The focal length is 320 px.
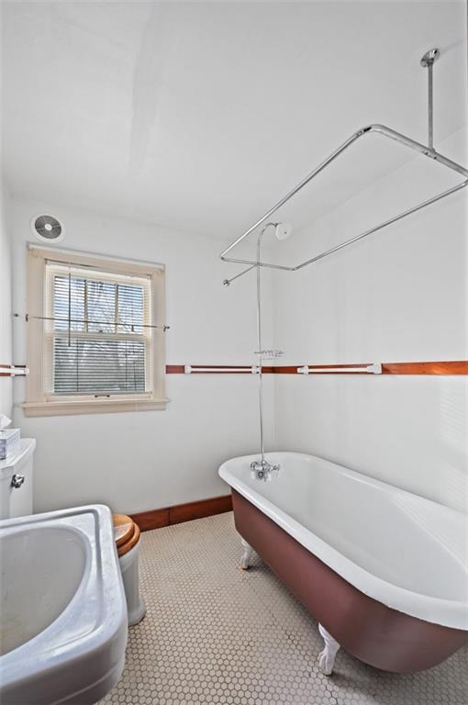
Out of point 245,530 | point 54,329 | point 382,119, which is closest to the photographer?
point 382,119

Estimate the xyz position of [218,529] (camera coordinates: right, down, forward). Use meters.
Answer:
(-0.11, 1.34, 2.39)

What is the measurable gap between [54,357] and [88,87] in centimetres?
158

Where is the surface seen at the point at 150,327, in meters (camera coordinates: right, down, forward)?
(-0.66, -0.20, 2.50)

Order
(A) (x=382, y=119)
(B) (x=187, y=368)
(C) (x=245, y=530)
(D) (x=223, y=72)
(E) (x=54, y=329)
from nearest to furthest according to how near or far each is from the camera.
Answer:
(D) (x=223, y=72), (A) (x=382, y=119), (C) (x=245, y=530), (E) (x=54, y=329), (B) (x=187, y=368)

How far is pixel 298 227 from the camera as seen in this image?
2645 mm

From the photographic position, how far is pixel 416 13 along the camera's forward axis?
107cm

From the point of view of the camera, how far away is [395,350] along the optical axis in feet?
6.19

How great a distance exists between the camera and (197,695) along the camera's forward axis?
1193 mm

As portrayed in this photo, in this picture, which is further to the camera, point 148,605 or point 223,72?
point 148,605

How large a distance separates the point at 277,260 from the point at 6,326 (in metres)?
2.23

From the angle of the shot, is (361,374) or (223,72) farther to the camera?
(361,374)

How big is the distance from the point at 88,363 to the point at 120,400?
36 cm

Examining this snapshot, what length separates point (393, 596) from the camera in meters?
0.96

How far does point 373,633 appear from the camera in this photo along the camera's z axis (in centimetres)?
106

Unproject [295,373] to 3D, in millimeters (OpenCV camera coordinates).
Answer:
(534, 178, 2717)

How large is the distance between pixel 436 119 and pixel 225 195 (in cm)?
121

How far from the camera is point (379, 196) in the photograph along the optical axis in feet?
6.50

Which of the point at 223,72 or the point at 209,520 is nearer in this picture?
the point at 223,72

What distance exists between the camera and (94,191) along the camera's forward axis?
2.06m

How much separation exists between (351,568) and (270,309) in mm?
2288

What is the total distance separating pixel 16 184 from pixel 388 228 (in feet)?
7.66

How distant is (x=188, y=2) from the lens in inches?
40.4
